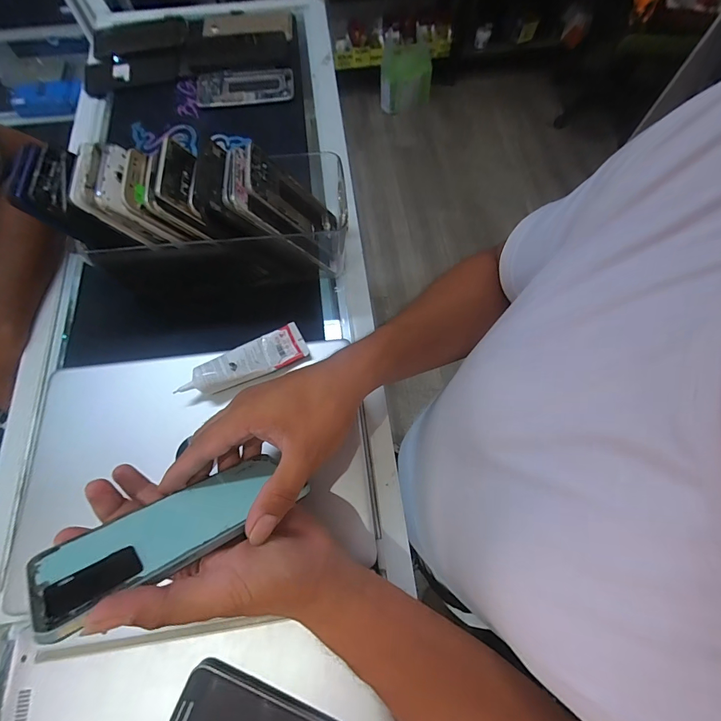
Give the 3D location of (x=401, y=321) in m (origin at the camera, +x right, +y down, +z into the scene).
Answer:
(0.037, -0.035, 0.329)

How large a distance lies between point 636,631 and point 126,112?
0.81 metres

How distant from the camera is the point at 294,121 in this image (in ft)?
1.85

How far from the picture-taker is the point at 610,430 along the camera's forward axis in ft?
0.58

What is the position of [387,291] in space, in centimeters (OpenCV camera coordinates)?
(11.9, -30.9, 165.3)

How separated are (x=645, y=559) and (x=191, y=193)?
0.41 metres

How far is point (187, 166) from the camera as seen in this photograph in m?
0.36

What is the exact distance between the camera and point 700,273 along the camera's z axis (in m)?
0.17

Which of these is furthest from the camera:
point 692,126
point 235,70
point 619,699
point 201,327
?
point 235,70

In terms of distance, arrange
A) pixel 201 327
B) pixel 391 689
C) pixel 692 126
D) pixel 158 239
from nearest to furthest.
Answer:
pixel 692 126 → pixel 391 689 → pixel 158 239 → pixel 201 327

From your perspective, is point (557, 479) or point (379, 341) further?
point (379, 341)

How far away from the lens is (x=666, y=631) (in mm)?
149

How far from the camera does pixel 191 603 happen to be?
20.0 cm

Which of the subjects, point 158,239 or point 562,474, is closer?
point 562,474

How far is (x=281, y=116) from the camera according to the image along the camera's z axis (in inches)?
22.18

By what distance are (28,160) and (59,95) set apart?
50.02 inches

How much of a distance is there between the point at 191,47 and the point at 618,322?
2.344 feet

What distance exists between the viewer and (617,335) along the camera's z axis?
187 mm

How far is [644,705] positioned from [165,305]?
0.48 meters

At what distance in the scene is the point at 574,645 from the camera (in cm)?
18.1

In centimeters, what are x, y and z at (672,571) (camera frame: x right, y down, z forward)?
(12.7, 8.6, 15.0)

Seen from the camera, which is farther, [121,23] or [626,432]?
[121,23]

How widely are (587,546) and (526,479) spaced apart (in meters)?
0.04
